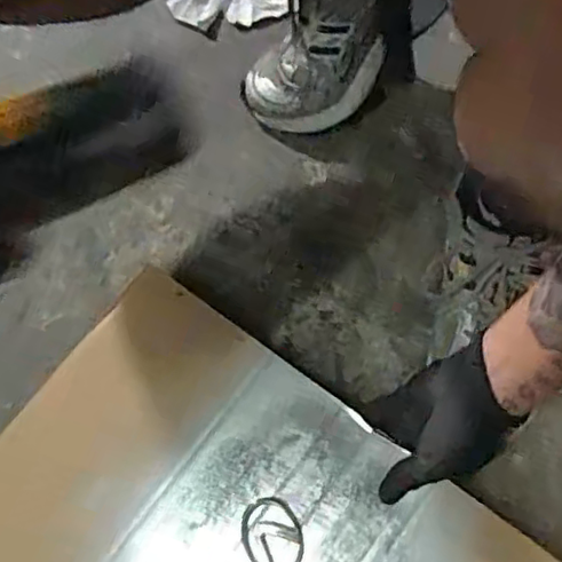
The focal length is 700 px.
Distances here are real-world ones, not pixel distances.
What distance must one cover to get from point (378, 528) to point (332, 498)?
44 mm

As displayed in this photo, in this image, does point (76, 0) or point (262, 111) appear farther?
point (262, 111)

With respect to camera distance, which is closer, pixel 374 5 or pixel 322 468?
pixel 322 468

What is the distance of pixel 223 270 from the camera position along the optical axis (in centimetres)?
68.9

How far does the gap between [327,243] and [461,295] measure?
0.16 m

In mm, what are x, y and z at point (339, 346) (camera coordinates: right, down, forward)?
(56, 62, 662)

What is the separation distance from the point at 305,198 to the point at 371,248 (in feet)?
0.30

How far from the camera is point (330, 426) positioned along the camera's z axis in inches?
23.50

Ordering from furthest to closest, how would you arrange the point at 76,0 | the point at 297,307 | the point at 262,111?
1. the point at 262,111
2. the point at 297,307
3. the point at 76,0

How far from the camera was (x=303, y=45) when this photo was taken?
698 mm

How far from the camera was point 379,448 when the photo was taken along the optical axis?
22.91 inches

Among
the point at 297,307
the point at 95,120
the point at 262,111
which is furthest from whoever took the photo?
the point at 262,111

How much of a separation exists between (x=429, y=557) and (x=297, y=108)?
0.45m

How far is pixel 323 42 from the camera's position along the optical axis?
0.69 m

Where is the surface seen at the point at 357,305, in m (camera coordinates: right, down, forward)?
(0.075, 0.024, 0.677)

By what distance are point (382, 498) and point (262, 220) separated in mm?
306

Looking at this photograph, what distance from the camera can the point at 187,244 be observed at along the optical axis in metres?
0.71

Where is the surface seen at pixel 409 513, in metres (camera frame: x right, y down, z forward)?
(0.105, 0.189, 0.556)

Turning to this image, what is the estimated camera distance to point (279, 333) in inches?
25.99

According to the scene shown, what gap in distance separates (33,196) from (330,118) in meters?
0.49

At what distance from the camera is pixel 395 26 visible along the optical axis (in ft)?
2.31

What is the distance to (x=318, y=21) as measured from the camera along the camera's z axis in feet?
2.22

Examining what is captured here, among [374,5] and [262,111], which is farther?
[262,111]
